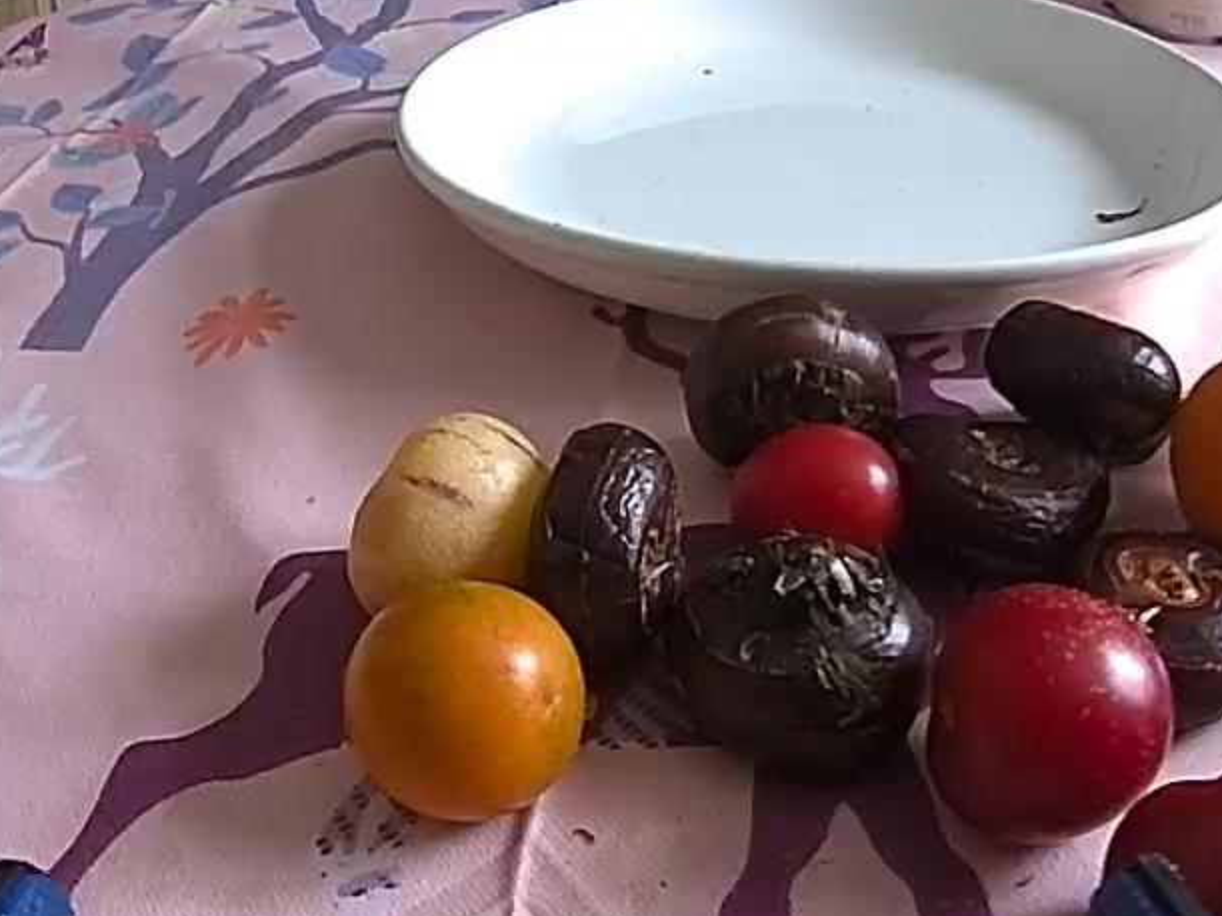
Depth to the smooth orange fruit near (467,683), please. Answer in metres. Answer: Estimated at 0.179 metres.
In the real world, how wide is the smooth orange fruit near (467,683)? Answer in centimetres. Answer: Something like 3.6 centimetres.
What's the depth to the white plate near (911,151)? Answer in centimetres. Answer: Depth: 36.6 centimetres.
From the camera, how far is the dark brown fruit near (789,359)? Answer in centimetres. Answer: Depth: 23.0 centimetres.
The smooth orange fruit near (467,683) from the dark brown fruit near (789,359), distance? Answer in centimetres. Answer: 9.4 centimetres or so.
